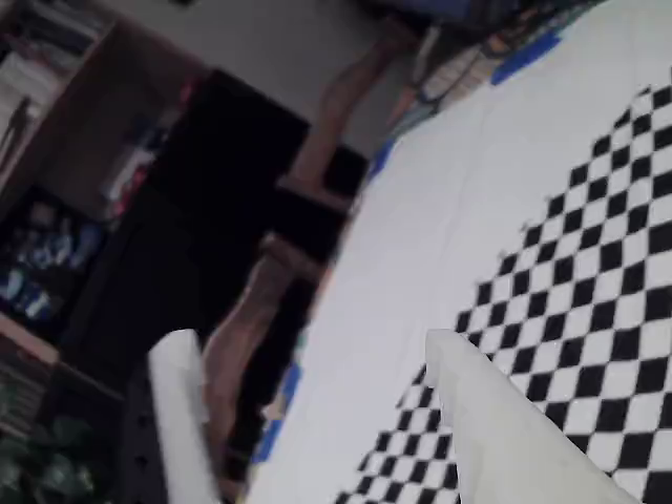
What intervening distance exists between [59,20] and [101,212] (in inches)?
23.15

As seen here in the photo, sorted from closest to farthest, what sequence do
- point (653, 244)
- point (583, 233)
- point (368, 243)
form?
1. point (653, 244)
2. point (583, 233)
3. point (368, 243)

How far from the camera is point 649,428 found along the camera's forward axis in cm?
22.2

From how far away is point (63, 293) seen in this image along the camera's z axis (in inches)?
45.15

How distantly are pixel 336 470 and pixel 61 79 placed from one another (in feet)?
4.245

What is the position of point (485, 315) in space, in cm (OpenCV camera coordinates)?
(7.5, 4.6, 39.1)

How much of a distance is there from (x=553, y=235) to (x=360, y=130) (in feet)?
3.894

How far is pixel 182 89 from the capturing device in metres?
1.527

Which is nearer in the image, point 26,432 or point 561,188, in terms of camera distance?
point 561,188

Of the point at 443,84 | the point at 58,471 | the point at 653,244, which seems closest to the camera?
the point at 653,244

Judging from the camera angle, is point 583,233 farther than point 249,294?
No

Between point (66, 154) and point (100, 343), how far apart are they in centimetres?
62.8

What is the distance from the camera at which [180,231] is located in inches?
46.88

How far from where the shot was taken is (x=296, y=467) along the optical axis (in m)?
0.524

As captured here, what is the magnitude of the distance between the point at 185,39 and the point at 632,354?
1.479 m

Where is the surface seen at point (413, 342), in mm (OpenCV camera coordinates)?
(29, 76, 463)

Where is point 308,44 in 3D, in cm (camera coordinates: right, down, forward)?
(-21.0, -61.9, 164.2)

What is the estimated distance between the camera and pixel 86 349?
1015 mm

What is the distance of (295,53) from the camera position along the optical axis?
1.609m

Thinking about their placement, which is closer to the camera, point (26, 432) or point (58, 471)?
point (58, 471)

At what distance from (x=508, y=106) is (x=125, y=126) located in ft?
4.210

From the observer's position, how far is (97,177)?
4.560ft

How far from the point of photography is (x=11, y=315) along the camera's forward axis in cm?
105.6
